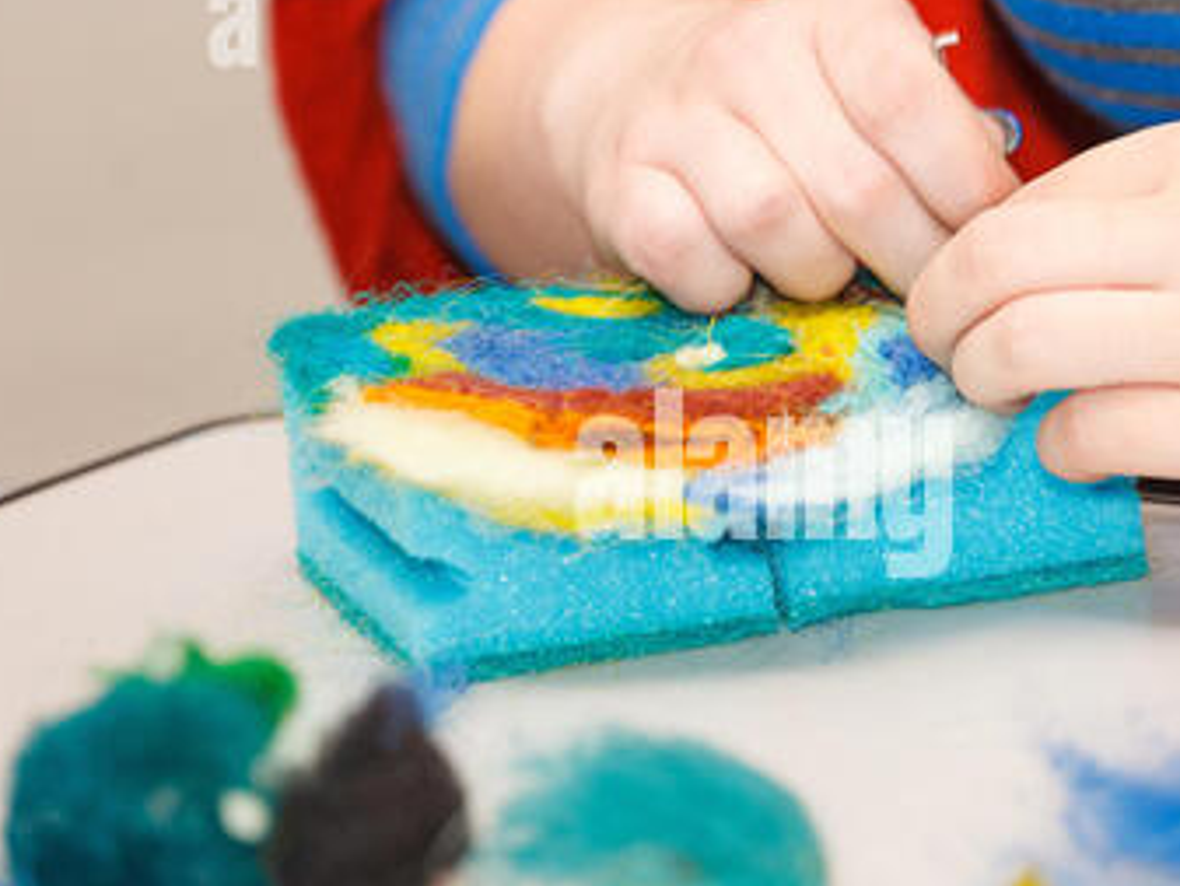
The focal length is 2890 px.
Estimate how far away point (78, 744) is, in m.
0.433
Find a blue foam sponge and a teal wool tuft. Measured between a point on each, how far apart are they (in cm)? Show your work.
Blue foam sponge: at (568, 586), depth ≈ 53.4 cm
Teal wool tuft: at (159, 852), depth ≈ 42.1 cm
Gap across the image ≈ 6.4 cm
Depth gap = 53.4 - 42.1 = 11.3 cm
Distance = √(gap across the image² + depth gap²) = √(6.4² + 11.3²) = 13.0 cm
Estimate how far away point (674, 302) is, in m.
0.611
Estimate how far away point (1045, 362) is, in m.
0.532
